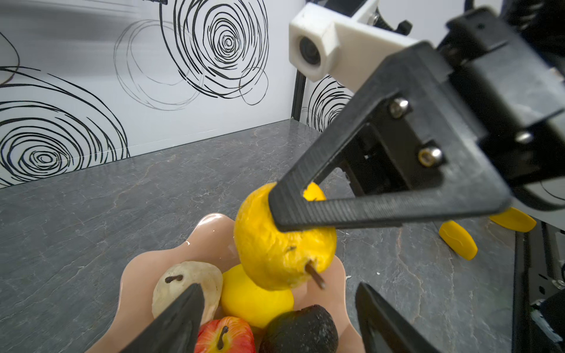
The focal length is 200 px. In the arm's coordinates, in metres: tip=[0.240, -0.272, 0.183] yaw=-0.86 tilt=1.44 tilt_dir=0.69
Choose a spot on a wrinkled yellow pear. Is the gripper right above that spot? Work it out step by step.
Wrinkled yellow pear: pixel (281, 253)
Spot straight below the gripper: (279, 293)
Error right in the image ≈ -0.002 m
Error up in the image ≈ 0.003 m
Image right, in the arm's axes = (cos(yaw), sin(yaw)) = (cos(-0.86), sin(-0.86)) = (0.652, -0.758)
Image up, in the arm's axes = (-sin(yaw), cos(yaw)) = (0.758, 0.652)
Move = error right × image right + error up × image up = -0.002 × (0.652, -0.758) + 0.003 × (0.758, 0.652) = (0.001, 0.003) m
New position = tip + move = (0.240, -0.272) + (0.001, 0.003) = (0.241, -0.269) m
Distance to move = √(0.001² + 0.003²) = 0.003 m
Lined up (within 0.02 m)? 0.003 < 0.02, so yes
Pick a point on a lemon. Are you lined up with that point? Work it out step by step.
Lemon: pixel (253, 301)
Spot straight below the gripper: (279, 293)
Error right in the image ≈ -0.014 m
Error up in the image ≈ 0.053 m (as if seen from straight overhead; perspective puts the point's pixel below the landing spot)
Image right, in the arm's axes = (cos(yaw), sin(yaw)) = (cos(-0.86), sin(-0.86)) = (0.652, -0.758)
Image up, in the arm's axes = (-sin(yaw), cos(yaw)) = (0.758, 0.652)
Move = error right × image right + error up × image up = -0.014 × (0.652, -0.758) + 0.053 × (0.758, 0.652) = (0.031, 0.045) m
New position = tip + move = (0.240, -0.272) + (0.031, 0.045) = (0.271, -0.227) m
Distance to move = √(0.031² + 0.045²) = 0.055 m
Lined up (within 0.02 m)? 0.055 ≥ 0.02, so no
